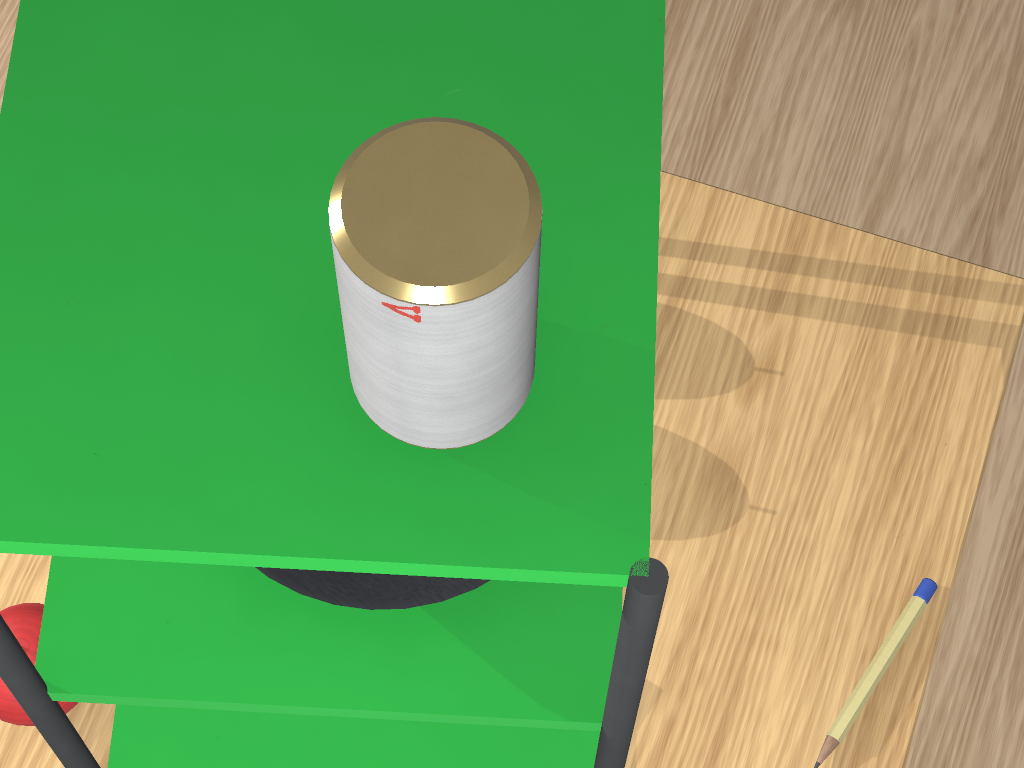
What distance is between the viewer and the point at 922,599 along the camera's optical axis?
134.1 centimetres

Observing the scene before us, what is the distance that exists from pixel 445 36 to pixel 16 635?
582 mm

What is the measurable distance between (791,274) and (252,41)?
682mm

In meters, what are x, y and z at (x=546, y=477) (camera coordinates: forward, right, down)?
(0.756, 0.012, 0.033)

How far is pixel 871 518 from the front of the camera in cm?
137.3

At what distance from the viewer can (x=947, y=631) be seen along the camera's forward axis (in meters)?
2.19

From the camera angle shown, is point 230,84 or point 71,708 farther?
point 71,708

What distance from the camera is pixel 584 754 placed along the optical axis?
110.2cm

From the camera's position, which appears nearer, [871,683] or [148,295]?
[148,295]

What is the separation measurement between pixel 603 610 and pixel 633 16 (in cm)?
26.1

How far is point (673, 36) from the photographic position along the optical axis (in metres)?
2.49

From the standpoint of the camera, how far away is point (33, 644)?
126.3 cm

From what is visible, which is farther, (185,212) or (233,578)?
(233,578)

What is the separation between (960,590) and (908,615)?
2.971 ft

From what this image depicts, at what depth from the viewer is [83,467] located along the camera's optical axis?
0.76m

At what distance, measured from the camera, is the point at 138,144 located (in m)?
0.81

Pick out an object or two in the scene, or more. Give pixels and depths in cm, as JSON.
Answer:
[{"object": "can", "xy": [438, 279], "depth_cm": 65.0}]

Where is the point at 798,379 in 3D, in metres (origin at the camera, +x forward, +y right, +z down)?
(1.413, 0.188, -0.003)
